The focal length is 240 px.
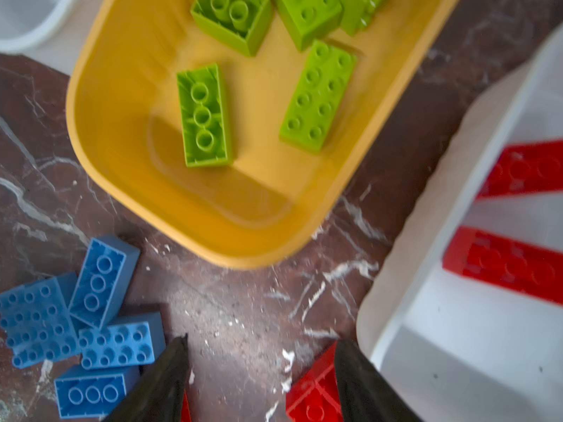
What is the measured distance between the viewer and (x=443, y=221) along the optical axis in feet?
0.428

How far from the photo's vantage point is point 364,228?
7.65 inches

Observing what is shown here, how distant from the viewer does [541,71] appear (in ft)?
0.409

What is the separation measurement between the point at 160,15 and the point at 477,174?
20.9cm

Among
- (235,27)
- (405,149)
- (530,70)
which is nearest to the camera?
(530,70)

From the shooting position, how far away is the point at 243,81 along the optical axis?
0.615 feet

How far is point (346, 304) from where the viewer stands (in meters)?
0.197

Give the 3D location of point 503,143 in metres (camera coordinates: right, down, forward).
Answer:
(0.105, -0.030, 0.126)

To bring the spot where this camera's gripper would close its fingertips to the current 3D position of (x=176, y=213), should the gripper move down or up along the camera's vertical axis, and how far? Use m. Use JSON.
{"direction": "up", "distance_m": 0.049}

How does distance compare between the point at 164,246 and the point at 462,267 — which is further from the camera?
the point at 164,246

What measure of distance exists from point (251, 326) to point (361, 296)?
3.66 inches

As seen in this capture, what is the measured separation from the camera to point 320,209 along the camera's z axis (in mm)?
128

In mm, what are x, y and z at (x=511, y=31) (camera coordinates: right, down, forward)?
(161, -119, 187)

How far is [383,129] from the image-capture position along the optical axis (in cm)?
19.1

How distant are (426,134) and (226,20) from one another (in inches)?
6.57

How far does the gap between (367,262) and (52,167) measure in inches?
11.22

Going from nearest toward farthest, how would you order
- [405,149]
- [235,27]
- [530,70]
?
[530,70] → [235,27] → [405,149]

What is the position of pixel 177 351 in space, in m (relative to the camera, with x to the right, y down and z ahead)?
(-0.036, 0.045, 0.078)

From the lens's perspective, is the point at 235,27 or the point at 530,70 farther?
the point at 235,27

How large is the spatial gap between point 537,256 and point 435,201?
0.077 meters

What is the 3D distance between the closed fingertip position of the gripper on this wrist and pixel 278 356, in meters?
0.123

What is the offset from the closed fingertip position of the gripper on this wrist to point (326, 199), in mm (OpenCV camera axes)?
(34, -57, 34)

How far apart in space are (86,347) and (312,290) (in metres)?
0.189

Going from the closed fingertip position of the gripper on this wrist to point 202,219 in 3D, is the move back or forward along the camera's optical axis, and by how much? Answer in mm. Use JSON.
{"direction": "forward", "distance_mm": 70}

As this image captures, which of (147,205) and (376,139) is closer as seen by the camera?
(147,205)

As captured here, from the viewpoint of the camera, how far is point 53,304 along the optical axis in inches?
6.96

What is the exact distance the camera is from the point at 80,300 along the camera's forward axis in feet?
0.595
